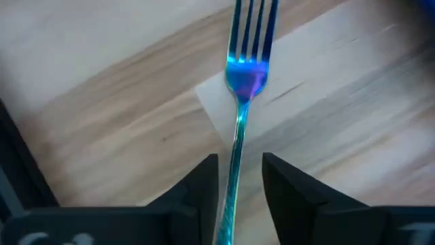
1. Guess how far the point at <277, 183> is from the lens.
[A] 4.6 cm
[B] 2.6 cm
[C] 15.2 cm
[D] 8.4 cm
[D]
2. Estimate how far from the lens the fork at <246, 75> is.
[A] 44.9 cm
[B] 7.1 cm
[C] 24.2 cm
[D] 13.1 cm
[D]
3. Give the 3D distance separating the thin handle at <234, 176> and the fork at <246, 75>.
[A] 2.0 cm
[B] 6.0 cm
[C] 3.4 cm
[B]
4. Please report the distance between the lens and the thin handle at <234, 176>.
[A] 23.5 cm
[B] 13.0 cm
[B]
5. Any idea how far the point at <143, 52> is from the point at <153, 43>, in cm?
0.8 cm
